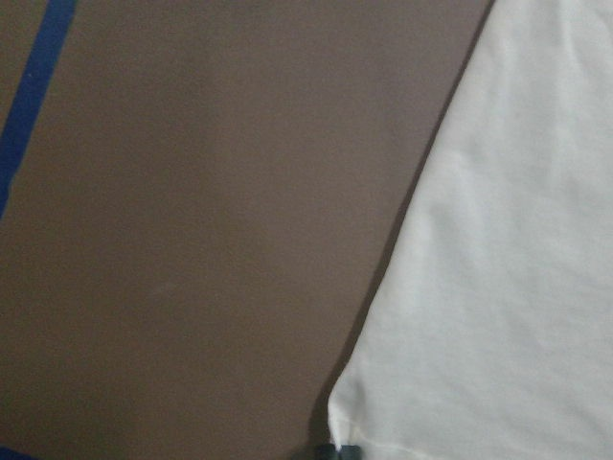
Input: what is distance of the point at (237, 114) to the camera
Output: 15.4 centimetres.
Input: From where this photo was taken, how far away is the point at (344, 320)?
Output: 15.5 centimetres.
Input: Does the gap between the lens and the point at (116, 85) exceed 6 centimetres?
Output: Yep.
